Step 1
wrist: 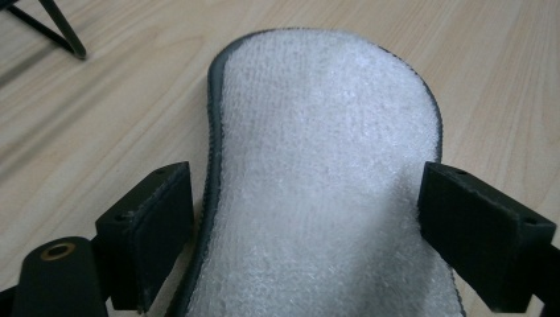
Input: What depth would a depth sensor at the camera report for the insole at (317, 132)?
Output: ~0.100 m
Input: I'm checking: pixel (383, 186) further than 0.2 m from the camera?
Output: No
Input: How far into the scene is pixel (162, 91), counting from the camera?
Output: ~0.127 m
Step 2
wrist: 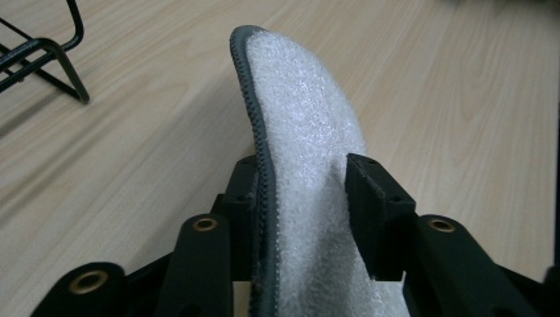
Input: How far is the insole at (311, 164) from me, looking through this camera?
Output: ~0.111 m
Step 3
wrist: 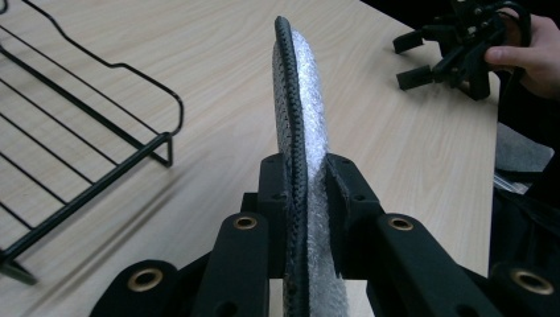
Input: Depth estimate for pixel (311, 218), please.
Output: ~0.091 m
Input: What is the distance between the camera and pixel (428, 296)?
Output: ~0.049 m
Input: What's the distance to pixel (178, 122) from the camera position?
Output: ~0.245 m
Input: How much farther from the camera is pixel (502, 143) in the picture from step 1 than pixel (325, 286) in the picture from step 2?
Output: 0.045 m
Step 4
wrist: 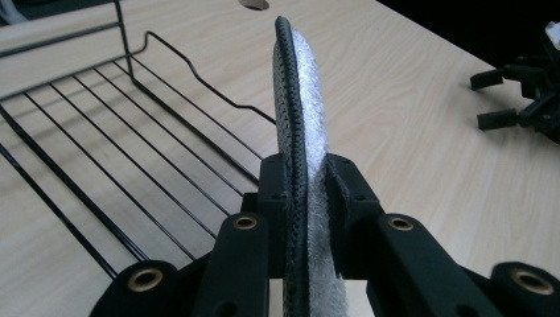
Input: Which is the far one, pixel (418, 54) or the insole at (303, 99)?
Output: Pixel (418, 54)
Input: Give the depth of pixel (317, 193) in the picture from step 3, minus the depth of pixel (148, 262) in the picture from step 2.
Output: -0.030 m
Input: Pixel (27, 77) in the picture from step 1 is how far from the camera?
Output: ~0.123 m
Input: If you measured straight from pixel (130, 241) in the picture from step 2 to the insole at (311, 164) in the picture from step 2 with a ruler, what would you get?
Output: ~0.089 m
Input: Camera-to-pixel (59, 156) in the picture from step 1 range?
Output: ~0.111 m
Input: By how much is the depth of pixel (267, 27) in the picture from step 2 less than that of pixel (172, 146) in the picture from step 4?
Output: 0.045 m
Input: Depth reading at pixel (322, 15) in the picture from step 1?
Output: ~0.156 m
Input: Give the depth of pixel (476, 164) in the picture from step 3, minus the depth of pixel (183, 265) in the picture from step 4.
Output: 0.137 m
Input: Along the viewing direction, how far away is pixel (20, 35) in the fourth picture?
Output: ~0.294 m
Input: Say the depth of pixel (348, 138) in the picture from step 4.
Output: ~0.317 m
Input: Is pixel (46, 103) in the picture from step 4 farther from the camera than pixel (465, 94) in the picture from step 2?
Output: Yes
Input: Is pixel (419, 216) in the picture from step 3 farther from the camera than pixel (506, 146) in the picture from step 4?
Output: No
